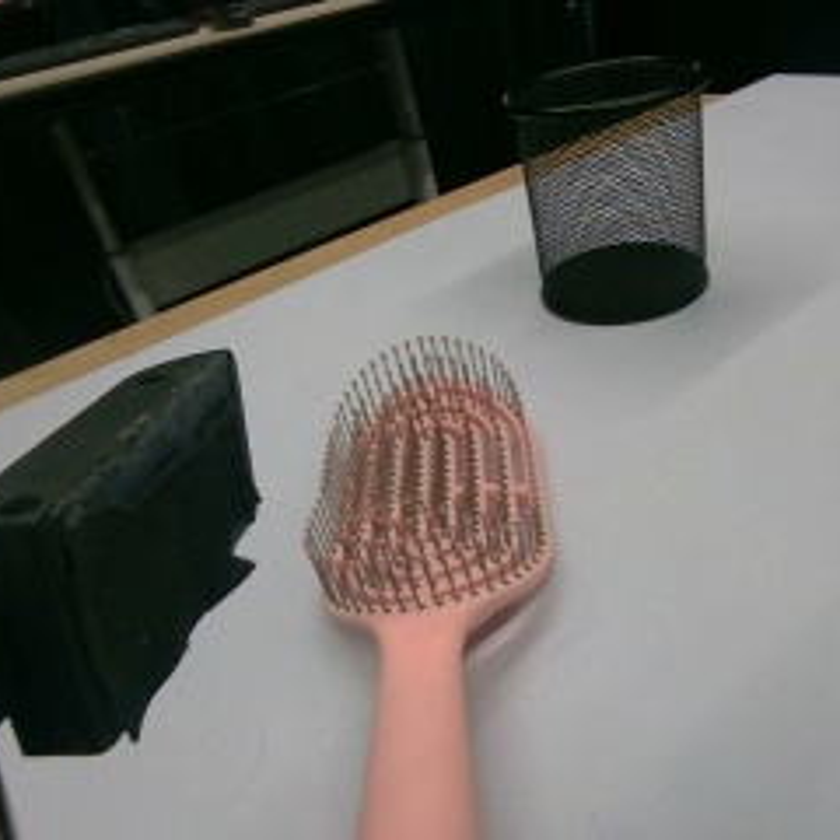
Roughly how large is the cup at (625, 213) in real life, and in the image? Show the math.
True size: about 12.5 cm
Edges: (601, 65), (643, 320)
Size in the image = sqrt((643 - 601)^2 + (320 - 65)^2) = 258 px
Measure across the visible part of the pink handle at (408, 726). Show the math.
True size: about 2.0 cm
Edges: (376, 726), (467, 726)
Size in the image = 467 - 376 = 91 px
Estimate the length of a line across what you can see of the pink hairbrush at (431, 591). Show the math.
True size: about 6.0 cm
Edges: (335, 609), (548, 570)
Size in the image = sqrt((548 - 335)^2 + (609 - 570)^2) = 217 px
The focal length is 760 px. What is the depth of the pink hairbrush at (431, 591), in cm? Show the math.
Depth = focal length * true size / size in the image = 760 * 6.0 / 217 = 21.0 cm
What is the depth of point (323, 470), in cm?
28.9
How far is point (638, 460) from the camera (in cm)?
26.9
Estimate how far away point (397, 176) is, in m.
1.92
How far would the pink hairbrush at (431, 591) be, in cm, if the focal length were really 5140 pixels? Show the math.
Depth = focal length * true size / size in the image = 5140 * 6.0 / 217 = 142.1 cm
